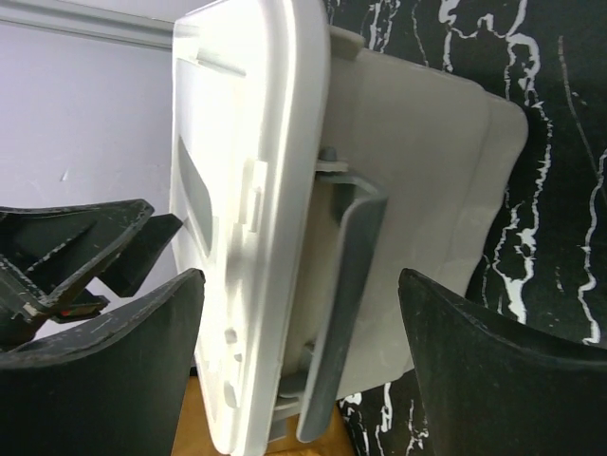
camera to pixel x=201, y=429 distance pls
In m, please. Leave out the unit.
0.382
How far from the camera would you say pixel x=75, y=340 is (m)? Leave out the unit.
0.079
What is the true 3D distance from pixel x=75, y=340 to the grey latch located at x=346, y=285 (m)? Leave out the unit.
0.075
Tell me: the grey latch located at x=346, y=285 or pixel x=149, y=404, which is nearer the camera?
pixel x=149, y=404
